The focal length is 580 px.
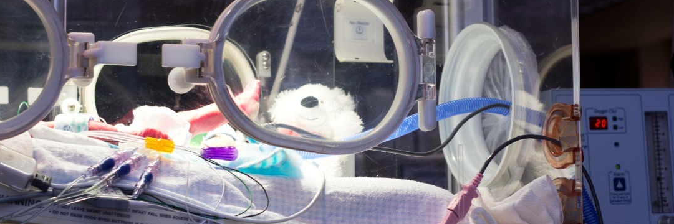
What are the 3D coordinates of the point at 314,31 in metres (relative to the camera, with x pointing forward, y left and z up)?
(0.84, 0.03, 0.12)

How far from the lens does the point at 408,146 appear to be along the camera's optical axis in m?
0.85

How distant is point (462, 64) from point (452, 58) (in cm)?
4

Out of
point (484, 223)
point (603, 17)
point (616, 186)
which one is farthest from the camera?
point (603, 17)

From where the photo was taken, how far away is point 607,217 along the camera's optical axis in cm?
128

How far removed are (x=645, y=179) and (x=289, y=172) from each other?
0.91 metres

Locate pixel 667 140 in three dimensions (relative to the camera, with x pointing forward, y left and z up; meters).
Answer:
(1.34, -0.78, -0.07)

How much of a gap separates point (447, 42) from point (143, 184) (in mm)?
466

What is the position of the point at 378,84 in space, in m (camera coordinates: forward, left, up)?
(0.83, -0.06, 0.04)

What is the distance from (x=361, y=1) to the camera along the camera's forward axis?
78cm

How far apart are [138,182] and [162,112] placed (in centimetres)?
12

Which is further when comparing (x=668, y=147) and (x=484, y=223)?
(x=668, y=147)

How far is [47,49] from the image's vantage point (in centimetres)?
71

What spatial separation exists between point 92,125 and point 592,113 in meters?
1.03

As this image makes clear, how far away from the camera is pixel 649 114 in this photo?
135cm

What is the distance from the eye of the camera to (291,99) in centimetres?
81

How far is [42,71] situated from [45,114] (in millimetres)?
58

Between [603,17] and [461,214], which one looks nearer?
[461,214]

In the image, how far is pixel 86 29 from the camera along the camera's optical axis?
83 centimetres

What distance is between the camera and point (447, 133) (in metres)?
0.87

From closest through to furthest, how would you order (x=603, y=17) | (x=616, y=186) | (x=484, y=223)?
1. (x=484, y=223)
2. (x=616, y=186)
3. (x=603, y=17)

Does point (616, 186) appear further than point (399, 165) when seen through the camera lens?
Yes

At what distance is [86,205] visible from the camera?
2.38 feet
